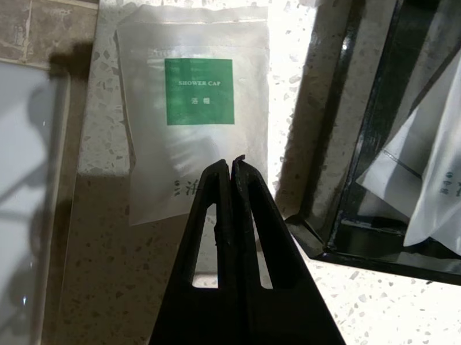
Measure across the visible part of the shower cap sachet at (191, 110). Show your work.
Actual span ≈ 6.4 cm
Opposite edges: (126, 115), (267, 106)
Span in the image = √((267 − 126)² + (115 − 106)²) = 141 px
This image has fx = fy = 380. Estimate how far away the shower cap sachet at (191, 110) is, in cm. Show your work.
Distance from the camera = focal length × actual span ÷ span in the image = 380 × 6.4 ÷ 141 = 17.2 cm
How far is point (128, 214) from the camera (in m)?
0.184
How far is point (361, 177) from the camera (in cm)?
17.2
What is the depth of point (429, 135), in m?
0.169
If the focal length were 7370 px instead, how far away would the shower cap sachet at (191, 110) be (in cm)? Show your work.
Distance from the camera = focal length × actual span ÷ span in the image = 7370 × 6.4 ÷ 141 = 334.5 cm
